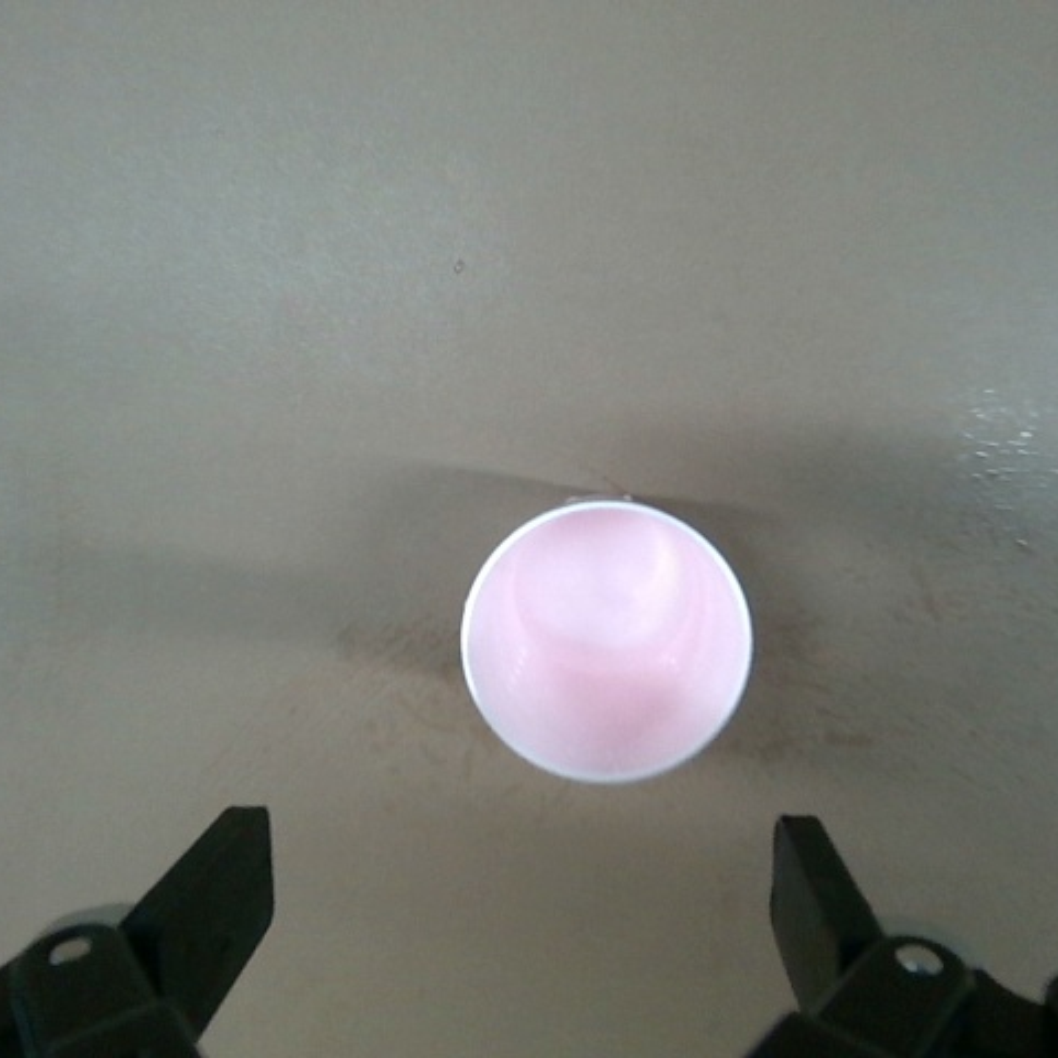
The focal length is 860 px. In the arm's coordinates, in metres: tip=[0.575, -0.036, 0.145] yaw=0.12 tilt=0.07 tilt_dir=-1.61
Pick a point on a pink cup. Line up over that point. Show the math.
Pink cup: at (609, 640)
Where the gripper would land: (553, 646)
Gap right in the picture ≈ 0.020 m
Gap up in the picture ≈ 0.003 m
Picture right, in the arm's axes = (cos(yaw), sin(yaw)) = (cos(0.12), sin(0.12)) = (0.993, 0.120)
Picture up, in the arm's axes = (-sin(yaw), cos(yaw)) = (-0.120, 0.993)
Move = gap right × picture right + gap up × picture up = 0.020 × (0.993, 0.120) + 0.003 × (-0.120, 0.993) = (0.019, 0.005) m
Target = tip + move = (0.575, -0.036) + (0.019, 0.005) = (0.594, -0.031) m
Distance to move = √(0.019² + 0.005²) = 0.01965 m
Lined up already (within 0.02 m)? 0.01965 < 0.02, so yes
